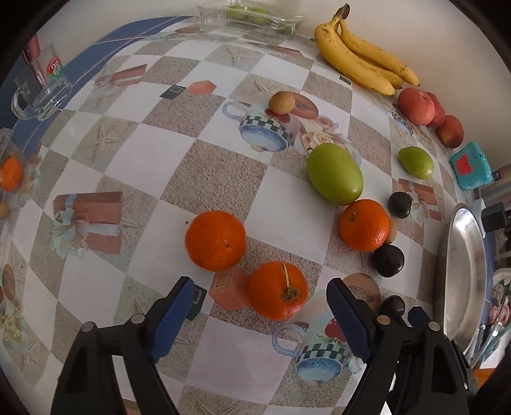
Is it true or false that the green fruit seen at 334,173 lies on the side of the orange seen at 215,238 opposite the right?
false
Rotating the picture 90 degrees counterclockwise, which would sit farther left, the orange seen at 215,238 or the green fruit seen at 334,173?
the green fruit
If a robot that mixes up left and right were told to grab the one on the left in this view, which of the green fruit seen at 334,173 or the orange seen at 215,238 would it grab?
the green fruit
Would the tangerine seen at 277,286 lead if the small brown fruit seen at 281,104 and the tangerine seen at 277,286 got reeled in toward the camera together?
yes
